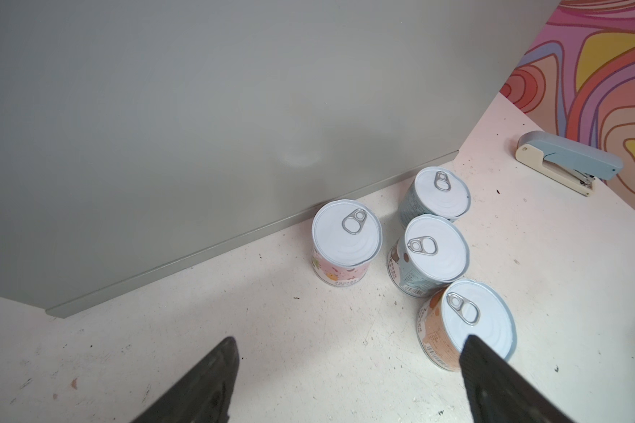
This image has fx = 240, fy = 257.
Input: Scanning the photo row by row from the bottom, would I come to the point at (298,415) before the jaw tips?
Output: Yes.
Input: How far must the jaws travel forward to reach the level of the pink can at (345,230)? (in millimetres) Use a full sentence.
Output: Measured along the approach axis, the fingertips are short of the pink can at (345,230) by 160mm.
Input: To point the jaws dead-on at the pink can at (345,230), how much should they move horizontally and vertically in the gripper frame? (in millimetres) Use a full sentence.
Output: The sideways and vertical offset from the gripper's axis to the pink can at (345,230) is 1mm to the left and 42mm down.
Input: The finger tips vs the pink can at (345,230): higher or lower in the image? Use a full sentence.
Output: In the image, the finger tips appear lower than the pink can at (345,230).
